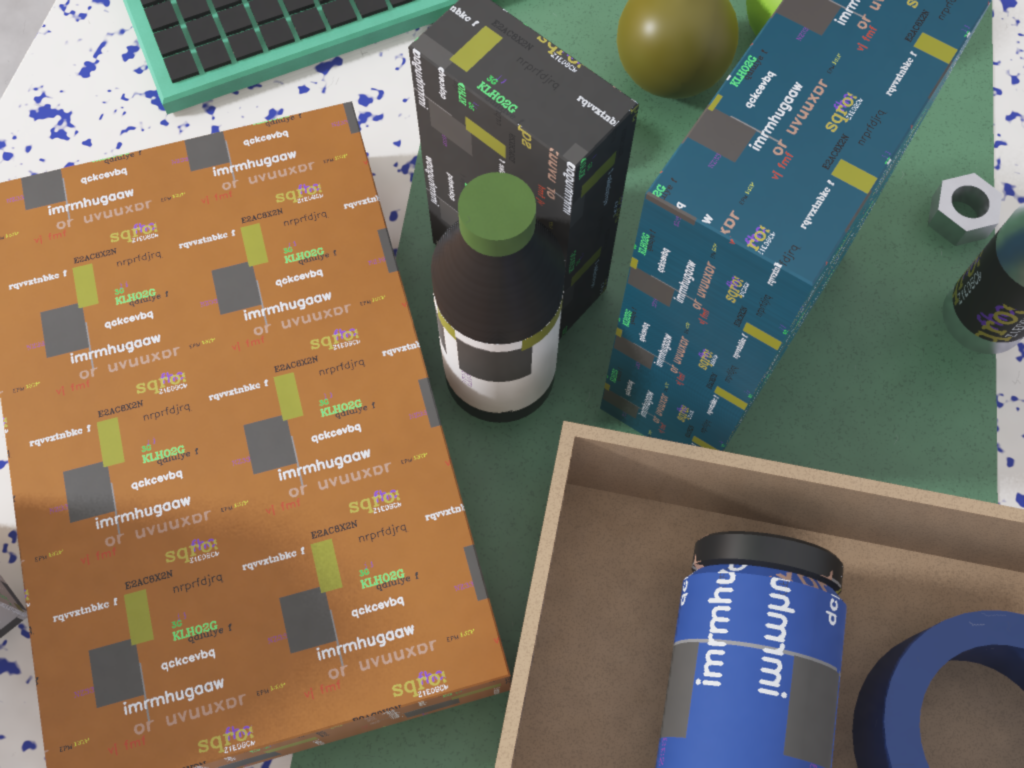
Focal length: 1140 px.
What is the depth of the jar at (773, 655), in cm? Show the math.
Actual size ≈ 7.0 cm
Edges: (673, 646), (841, 662)
Apparent size = √((841 - 673)² + (662 - 646)²) = 169 px
Depth = focal length × actual size / apparent size = 1140 × 7.0 / 169 = 47.2 cm
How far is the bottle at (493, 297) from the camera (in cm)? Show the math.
Actual size ≈ 5.4 cm
Edges: (434, 297), (562, 297)
Apparent size = 562 - 434 = 128 px
Depth = focal length × actual size / apparent size = 1140 × 5.4 / 128 = 48.1 cm
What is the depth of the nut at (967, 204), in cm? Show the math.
Actual size ≈ 3.7 cm
Edges: (944, 236), (985, 181)
Apparent size = √((985 - 944)² + (236 - 181)²) = 69 px
Depth = focal length × actual size / apparent size = 1140 × 3.7 / 69 = 61.1 cm
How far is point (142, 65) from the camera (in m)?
0.66
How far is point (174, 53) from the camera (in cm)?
64.8
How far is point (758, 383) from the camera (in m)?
0.46
